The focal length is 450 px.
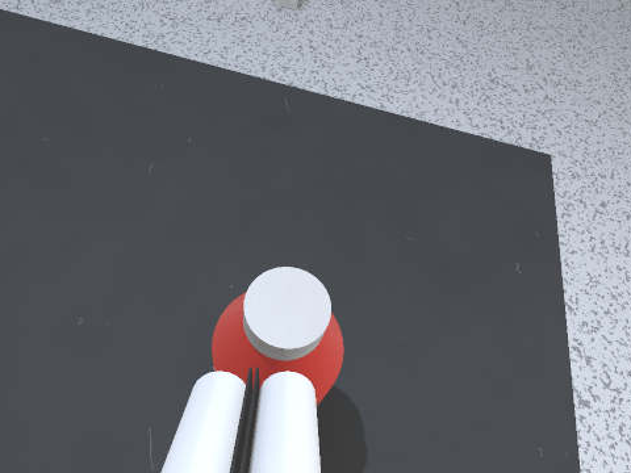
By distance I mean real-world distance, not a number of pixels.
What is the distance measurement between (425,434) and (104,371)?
0.624 ft

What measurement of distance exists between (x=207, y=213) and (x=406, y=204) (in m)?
0.154

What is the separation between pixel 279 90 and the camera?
404 millimetres

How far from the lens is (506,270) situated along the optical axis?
33.4 cm

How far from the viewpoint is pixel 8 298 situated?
268 millimetres

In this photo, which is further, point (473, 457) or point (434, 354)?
point (434, 354)

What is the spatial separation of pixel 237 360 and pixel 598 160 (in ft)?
5.268

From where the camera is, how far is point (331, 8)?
1692 millimetres

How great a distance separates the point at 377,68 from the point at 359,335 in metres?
1.412

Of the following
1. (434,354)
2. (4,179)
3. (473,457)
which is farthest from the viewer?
(4,179)

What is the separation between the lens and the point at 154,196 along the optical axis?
32.3cm

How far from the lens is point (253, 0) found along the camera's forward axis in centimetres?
164.7

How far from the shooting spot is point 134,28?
1.467 meters

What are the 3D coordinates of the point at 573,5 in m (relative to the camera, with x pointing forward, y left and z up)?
(1.961, -1.115, 0.997)

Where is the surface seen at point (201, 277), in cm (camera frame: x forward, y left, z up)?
(29.4, 7.6, -2.8)

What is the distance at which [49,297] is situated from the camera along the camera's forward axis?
0.272 m

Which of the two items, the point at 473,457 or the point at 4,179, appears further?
the point at 4,179
